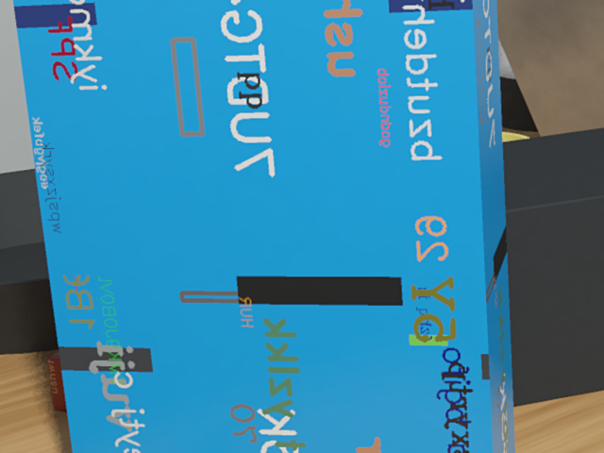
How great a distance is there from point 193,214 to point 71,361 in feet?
0.252

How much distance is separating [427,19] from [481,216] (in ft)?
0.221

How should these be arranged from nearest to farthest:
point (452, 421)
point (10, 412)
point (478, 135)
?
point (478, 135), point (452, 421), point (10, 412)

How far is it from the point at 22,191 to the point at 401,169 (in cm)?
49.2

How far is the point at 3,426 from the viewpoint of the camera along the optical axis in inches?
26.20

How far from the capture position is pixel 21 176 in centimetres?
94.0

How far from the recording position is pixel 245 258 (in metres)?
0.515

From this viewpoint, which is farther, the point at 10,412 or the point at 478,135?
the point at 10,412

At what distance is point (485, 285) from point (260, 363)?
0.282 feet

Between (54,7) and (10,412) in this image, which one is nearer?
(54,7)

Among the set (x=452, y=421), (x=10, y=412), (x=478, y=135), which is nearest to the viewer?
(x=478, y=135)

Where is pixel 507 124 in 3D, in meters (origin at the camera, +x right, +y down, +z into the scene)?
(0.158, -0.079, 1.146)

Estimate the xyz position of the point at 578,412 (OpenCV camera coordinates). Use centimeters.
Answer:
(11.7, 7.9, 63.1)

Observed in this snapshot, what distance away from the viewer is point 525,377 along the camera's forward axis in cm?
63.9

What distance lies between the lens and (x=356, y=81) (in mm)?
487

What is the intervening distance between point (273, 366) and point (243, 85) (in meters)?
0.101

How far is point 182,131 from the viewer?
0.507m

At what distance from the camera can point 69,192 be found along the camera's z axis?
524 millimetres

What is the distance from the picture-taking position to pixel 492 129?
20.28 inches

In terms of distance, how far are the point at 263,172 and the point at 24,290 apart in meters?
0.254

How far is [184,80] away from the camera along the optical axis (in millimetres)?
502

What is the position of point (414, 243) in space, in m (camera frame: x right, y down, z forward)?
(0.038, 0.006, 0.499)
